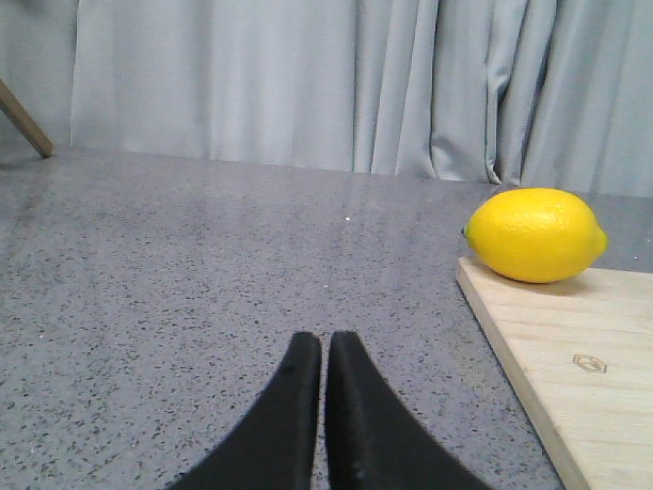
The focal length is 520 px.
estimated depth of point column 146, row 438: 9.1 inches.
closer: point column 514, row 5 or point column 224, row 252: Point column 224, row 252.
nearest to cam (point column 361, row 228|point column 494, row 397): Point column 494, row 397.
